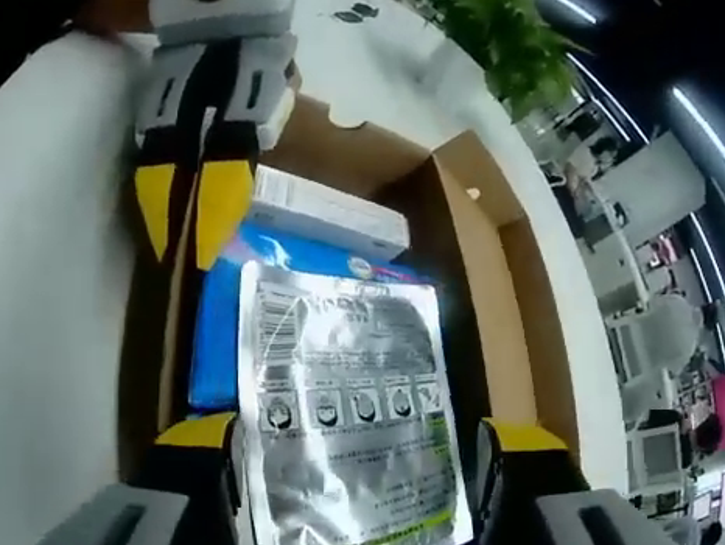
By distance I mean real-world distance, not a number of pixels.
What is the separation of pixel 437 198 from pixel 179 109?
17.1 cm

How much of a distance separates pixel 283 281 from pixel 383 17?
1.032 metres

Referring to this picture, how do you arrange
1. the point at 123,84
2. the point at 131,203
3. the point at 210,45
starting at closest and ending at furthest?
the point at 210,45 < the point at 131,203 < the point at 123,84

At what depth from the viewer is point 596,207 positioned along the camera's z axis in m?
2.414

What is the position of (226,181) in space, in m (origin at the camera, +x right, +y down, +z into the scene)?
(-0.055, -0.037, 0.122)

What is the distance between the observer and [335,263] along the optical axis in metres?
0.176

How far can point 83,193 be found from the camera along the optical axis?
0.156 meters

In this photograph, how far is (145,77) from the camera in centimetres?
22.1

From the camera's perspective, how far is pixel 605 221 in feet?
7.630

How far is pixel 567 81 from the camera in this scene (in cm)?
44.5

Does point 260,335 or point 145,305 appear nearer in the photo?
point 260,335

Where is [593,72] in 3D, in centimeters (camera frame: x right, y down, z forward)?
(354.6, -303.9, 333.3)

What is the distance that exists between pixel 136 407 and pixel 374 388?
0.421 ft

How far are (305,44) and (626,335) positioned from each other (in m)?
2.488

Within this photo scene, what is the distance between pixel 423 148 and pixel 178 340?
0.206m

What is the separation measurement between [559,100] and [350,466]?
26.18 inches

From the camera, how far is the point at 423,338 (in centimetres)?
17.6

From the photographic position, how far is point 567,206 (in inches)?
96.06

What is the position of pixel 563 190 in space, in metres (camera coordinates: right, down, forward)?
(1.766, -0.716, 2.413)

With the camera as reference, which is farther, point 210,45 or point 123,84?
point 123,84

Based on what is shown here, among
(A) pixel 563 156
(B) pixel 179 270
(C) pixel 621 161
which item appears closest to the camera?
(B) pixel 179 270

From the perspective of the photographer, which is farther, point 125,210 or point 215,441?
point 125,210

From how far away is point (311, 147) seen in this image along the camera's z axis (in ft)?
0.703
